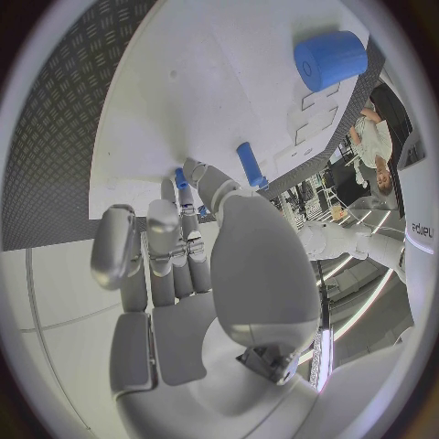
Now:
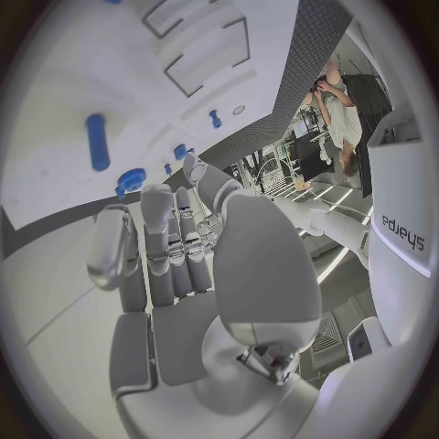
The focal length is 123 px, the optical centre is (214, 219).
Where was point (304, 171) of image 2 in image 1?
[340, 198]
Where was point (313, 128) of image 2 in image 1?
[346, 151]
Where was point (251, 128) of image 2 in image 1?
[306, 163]
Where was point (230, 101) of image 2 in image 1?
[305, 146]
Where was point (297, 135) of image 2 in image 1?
[332, 161]
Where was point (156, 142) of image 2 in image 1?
hidden
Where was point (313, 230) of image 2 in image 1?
[358, 253]
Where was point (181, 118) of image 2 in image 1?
[274, 157]
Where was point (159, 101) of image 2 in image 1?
[271, 143]
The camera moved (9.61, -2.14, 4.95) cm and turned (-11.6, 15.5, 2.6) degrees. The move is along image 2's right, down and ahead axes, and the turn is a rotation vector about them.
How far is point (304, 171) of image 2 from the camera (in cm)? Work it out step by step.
Same point in image 1: (340, 198)
Lens distortion: too large to triangulate
Depth by eye ≈ 236.9 cm
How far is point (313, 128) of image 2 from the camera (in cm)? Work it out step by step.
Same point in image 1: (346, 151)
Lens distortion: too large to triangulate
Depth by eye ≈ 179.7 cm
